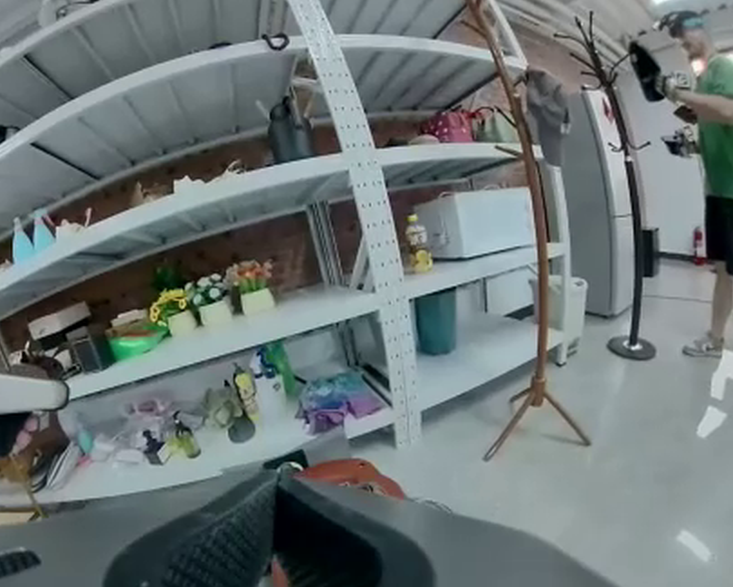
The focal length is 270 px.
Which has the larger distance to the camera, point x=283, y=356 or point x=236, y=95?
point x=283, y=356
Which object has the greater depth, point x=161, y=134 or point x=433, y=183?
point x=433, y=183
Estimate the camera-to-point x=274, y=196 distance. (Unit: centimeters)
96.1
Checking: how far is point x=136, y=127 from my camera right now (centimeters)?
73.3
